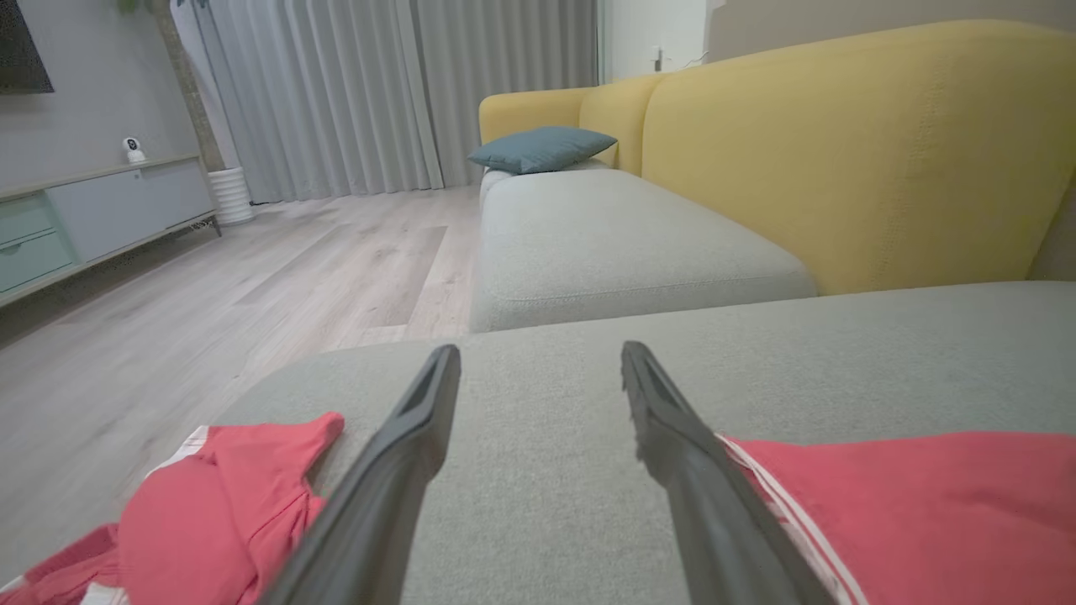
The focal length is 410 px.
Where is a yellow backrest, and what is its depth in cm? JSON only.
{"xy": [876, 144], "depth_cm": 56.8}
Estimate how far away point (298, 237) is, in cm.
240.7
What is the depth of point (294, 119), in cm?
330.8
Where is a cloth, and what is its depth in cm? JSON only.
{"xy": [222, 509], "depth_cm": 22.0}
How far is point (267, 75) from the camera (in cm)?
315.2
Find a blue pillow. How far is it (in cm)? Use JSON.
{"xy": [543, 149], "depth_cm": 162.7}
